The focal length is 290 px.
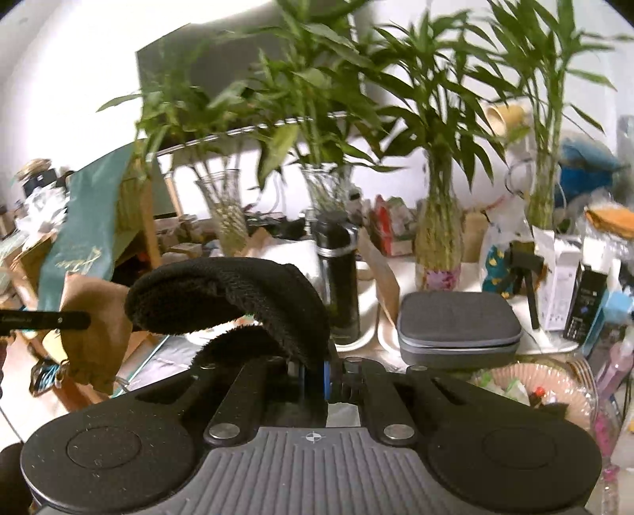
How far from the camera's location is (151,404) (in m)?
0.061

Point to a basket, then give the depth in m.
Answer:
(555, 392), 0.313 m

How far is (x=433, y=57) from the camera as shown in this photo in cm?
36.1

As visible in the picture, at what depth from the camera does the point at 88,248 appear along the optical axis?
2.296ft

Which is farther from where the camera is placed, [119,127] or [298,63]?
[119,127]

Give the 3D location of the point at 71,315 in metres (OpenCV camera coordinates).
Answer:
(-0.241, 0.040, 0.221)

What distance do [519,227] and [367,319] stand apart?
377 millimetres

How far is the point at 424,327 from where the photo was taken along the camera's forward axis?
1.421ft

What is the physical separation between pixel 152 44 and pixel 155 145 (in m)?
0.886

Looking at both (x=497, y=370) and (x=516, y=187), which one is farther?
(x=516, y=187)

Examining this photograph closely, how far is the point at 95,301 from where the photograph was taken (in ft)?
0.817

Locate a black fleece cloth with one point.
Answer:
[238, 301]

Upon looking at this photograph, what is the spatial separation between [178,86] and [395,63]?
407mm

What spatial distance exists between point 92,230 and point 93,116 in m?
0.941

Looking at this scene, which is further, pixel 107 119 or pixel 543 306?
pixel 107 119

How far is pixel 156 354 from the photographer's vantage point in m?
0.574

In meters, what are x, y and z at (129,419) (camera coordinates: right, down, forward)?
(-0.043, 0.034, 0.054)

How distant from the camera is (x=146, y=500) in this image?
0.108 feet

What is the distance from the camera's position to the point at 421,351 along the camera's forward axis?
1.344 ft
